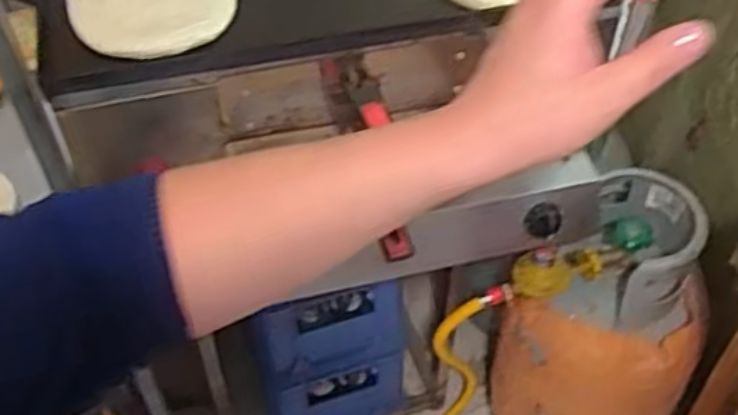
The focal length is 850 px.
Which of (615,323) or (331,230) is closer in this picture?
(331,230)

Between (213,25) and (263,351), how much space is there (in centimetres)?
68.8

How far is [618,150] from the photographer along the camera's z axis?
5.013 feet

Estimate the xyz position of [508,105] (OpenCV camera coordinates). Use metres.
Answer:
(0.075, -0.055, 0.457)

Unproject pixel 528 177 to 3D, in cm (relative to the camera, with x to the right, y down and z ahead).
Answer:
(21.1, -4.0, 112.9)

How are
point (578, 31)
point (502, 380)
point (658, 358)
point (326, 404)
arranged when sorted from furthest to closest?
point (326, 404) > point (502, 380) > point (658, 358) > point (578, 31)

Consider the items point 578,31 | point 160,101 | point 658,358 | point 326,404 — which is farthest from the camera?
point 326,404

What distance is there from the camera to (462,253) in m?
1.139

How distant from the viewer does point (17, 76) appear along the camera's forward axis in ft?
2.201

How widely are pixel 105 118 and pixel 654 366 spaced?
872 millimetres

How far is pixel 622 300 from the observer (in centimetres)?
130.0

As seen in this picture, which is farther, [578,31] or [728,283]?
[728,283]

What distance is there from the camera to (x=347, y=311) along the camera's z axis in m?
1.494

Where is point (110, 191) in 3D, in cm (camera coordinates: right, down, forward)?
(-14.6, -0.9, 47.8)

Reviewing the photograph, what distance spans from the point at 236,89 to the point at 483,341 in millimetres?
1137

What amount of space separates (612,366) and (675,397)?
174 mm

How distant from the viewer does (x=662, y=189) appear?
4.373 feet

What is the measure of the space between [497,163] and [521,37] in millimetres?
70

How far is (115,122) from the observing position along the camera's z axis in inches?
36.36

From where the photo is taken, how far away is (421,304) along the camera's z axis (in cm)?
194.2

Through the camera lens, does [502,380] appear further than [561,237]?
Yes

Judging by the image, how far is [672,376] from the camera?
51.18 inches

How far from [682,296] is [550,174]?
1.054ft
